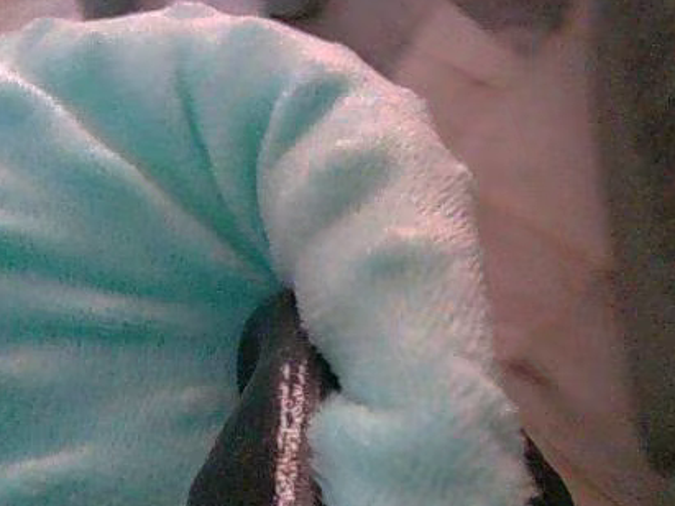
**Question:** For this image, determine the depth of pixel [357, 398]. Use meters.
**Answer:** 0.063 m

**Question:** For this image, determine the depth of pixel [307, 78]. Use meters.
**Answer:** 0.090 m

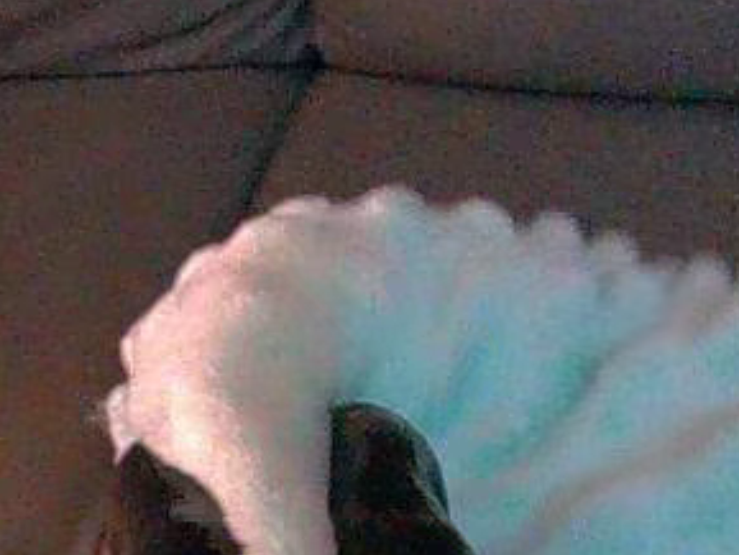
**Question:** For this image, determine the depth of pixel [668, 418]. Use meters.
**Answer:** 0.122 m

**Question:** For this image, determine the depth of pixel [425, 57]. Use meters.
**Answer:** 0.501 m

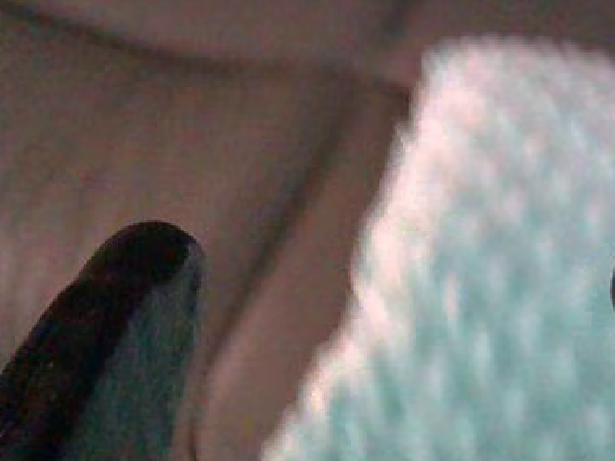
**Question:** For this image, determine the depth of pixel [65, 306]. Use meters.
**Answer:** 0.079 m

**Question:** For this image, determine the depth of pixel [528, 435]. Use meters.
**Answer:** 0.204 m

